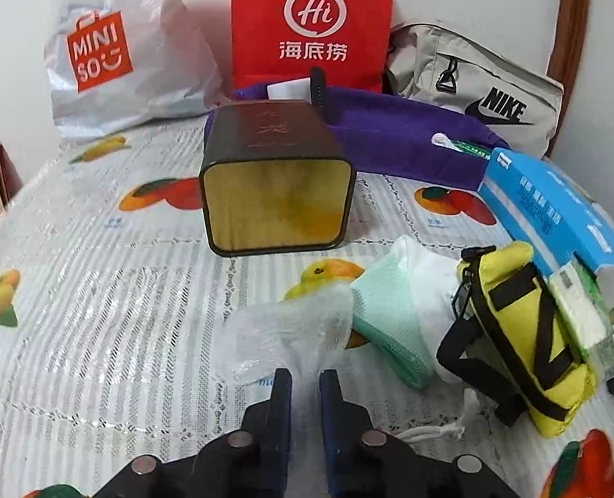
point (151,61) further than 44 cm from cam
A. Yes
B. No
B
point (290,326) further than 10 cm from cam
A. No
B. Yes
B
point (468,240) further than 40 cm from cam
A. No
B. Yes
A
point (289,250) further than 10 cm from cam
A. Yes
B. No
A
